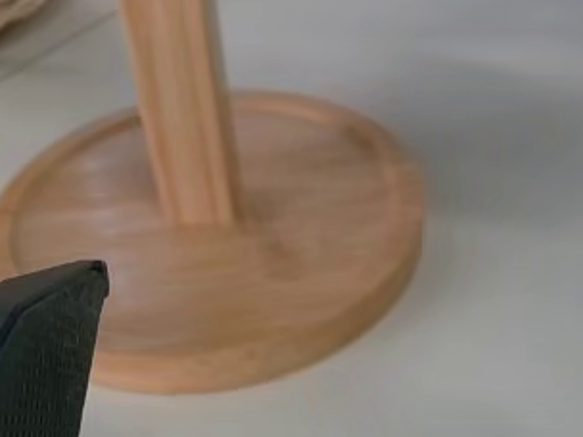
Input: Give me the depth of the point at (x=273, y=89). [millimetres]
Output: I'd estimate 295 millimetres.
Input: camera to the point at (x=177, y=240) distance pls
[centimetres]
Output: That's 21.2 centimetres.
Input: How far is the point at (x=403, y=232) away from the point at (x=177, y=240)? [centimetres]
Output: Somewhere around 6.3 centimetres.
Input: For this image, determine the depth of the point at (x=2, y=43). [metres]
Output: 0.347 metres or so.
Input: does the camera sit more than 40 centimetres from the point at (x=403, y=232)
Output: No
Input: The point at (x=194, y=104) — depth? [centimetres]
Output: Approximately 19.1 centimetres.
